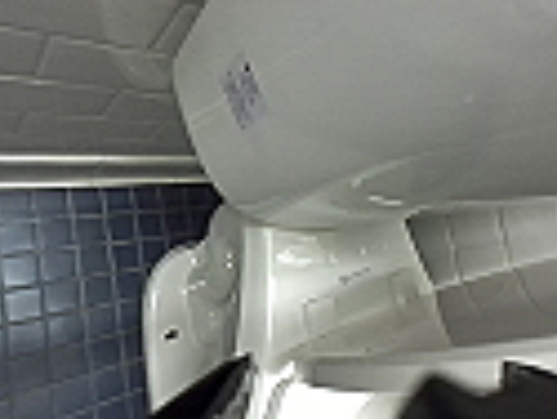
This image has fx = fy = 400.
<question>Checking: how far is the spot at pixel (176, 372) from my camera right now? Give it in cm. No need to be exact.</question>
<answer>Depth: 68 centimeters.</answer>
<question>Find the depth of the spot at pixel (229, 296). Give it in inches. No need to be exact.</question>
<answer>Estimated at 25 inches.</answer>
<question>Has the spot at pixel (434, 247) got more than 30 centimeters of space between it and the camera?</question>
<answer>yep</answer>
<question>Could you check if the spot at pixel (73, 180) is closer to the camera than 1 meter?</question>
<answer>yep</answer>
